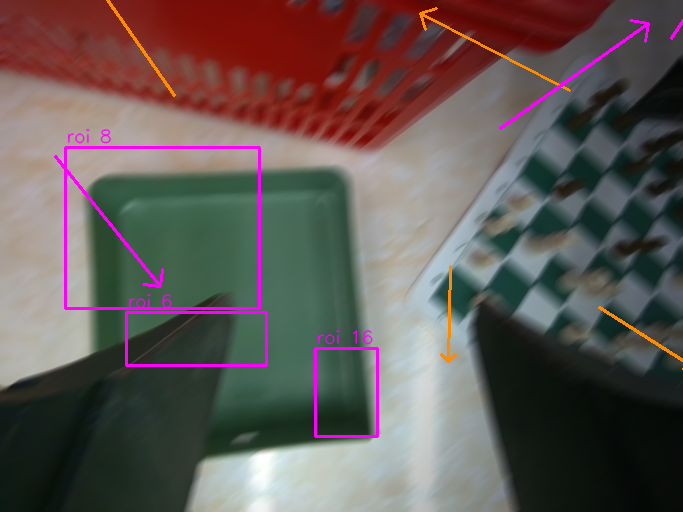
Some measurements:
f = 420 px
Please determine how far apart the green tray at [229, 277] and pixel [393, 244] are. Approximately 0.145 m.
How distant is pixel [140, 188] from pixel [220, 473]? Approximately 0.232 m.
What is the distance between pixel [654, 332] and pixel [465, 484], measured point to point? Approximately 0.240 m.
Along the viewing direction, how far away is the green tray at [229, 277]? Approximately 0.347 m.
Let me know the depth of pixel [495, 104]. Approximately 0.413 m.
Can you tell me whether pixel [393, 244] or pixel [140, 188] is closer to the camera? Pixel [140, 188].
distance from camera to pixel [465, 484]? Approximately 0.363 m.
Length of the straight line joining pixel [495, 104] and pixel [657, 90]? Approximately 0.142 m.
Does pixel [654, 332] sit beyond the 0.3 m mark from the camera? Yes.
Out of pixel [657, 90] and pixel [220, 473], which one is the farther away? Pixel [657, 90].
